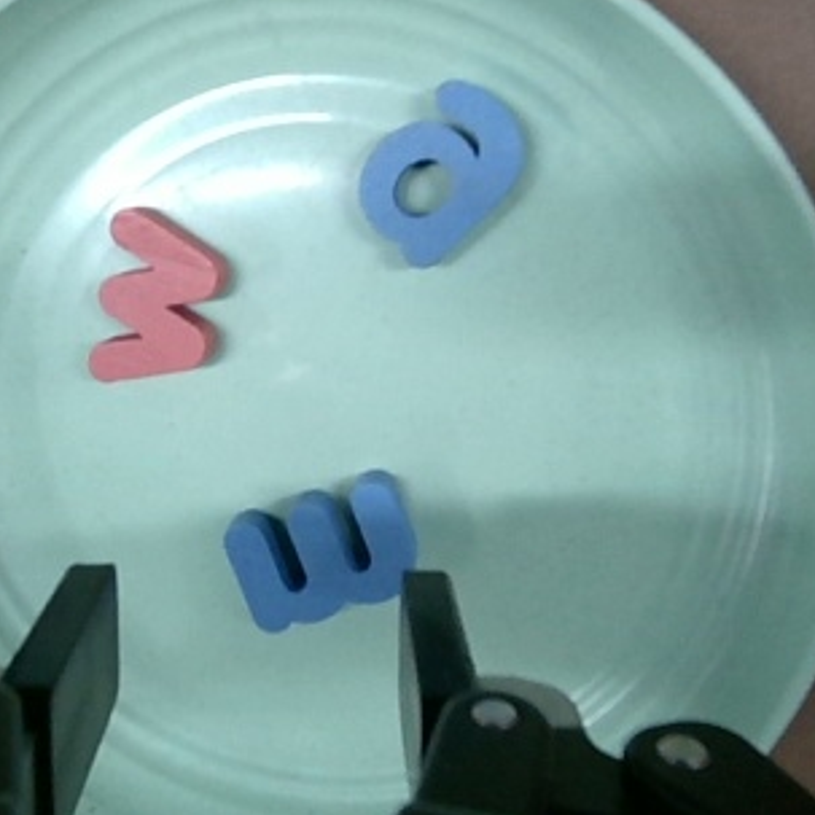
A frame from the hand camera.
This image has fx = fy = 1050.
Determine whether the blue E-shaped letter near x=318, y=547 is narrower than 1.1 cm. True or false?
false
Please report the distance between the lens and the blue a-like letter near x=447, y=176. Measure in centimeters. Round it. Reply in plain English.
Along the camera's viewing axis, the blue a-like letter near x=447, y=176 is 20 cm out.
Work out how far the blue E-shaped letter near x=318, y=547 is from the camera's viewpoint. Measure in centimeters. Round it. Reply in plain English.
The camera sees the blue E-shaped letter near x=318, y=547 at a depth of 21 cm.
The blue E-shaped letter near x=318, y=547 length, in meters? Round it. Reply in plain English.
A ruler laid along the blue E-shaped letter near x=318, y=547 would read about 0.04 m.
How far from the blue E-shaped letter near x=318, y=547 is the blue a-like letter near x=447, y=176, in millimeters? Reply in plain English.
The actual distance between the blue a-like letter near x=447, y=176 and the blue E-shaped letter near x=318, y=547 is close to 79 mm.
